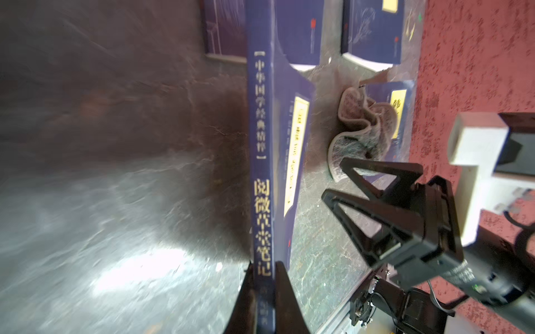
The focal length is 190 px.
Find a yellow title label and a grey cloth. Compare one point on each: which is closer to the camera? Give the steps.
Yellow title label: at (398, 94), depth ≈ 37.0 cm
Grey cloth: at (368, 117), depth ≈ 28.4 cm
Compare the depths: 28.4 < 37.0
Closer: grey cloth
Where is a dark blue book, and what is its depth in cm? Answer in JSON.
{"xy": [299, 14], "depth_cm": 19.6}
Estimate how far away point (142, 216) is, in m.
0.143
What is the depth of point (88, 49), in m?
0.114
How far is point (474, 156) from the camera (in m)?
0.131
